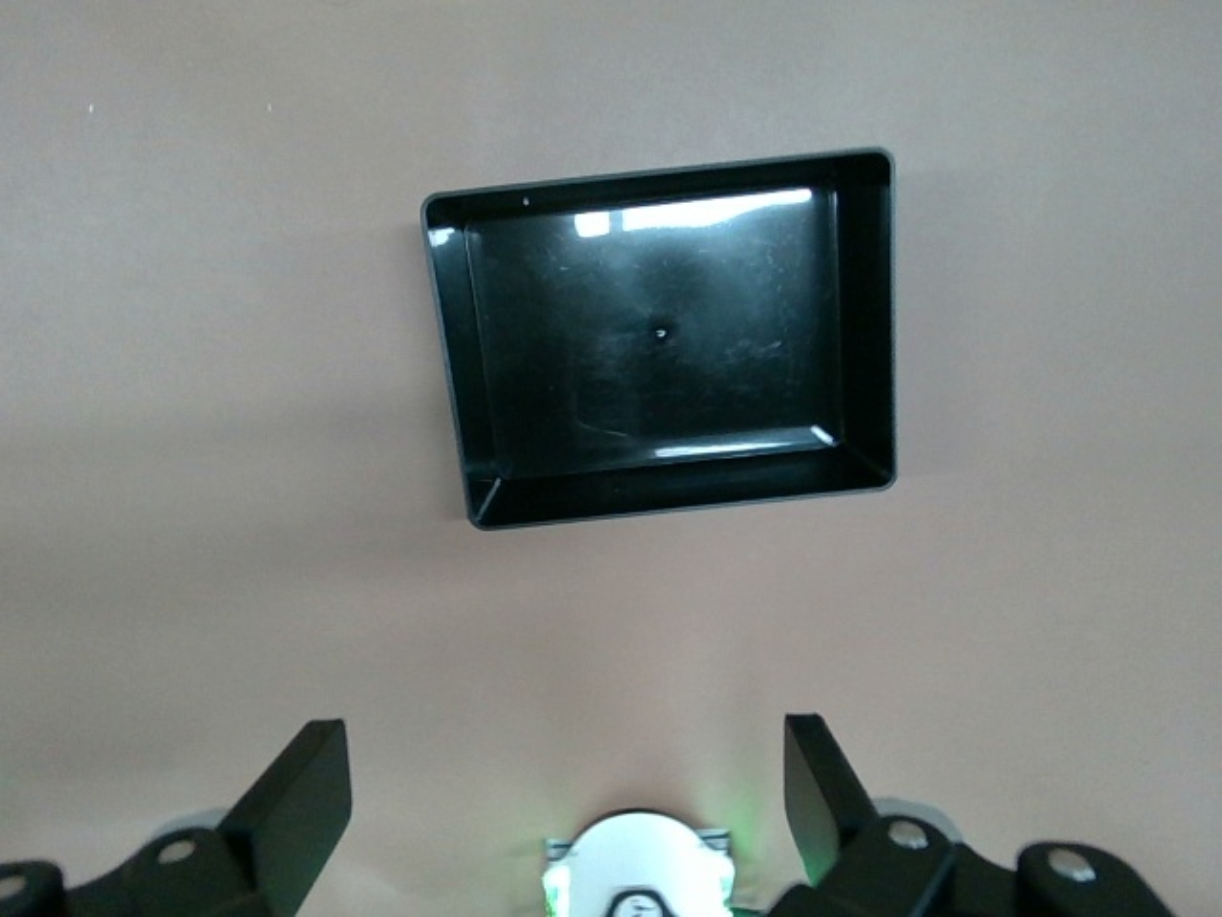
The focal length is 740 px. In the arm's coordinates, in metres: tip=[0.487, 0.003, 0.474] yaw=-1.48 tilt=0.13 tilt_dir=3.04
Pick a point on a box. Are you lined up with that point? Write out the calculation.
Box: pixel (669, 501)
Where the gripper would land: (610, 396)
Offset right in the image ≈ 0.046 m
Offset up in the image ≈ -0.070 m
Image right, in the arm's axes = (cos(yaw), sin(yaw)) = (cos(-1.48), sin(-1.48)) = (0.091, -0.996)
Image up, in the arm's axes = (-sin(yaw), cos(yaw)) = (0.996, 0.091)
Move = offset right × image right + offset up × image up = 0.046 × (0.091, -0.996) + (-0.070) × (0.996, 0.091) = (-0.066, -0.052) m
Goal = tip + move = (0.487, 0.003) + (-0.066, -0.052) = (0.421, -0.049) m
Distance to move = √((-0.066)² + (-0.052)²) = 0.084 m
Lined up (within 0.02 m)? 0.084 ≥ 0.02, so no
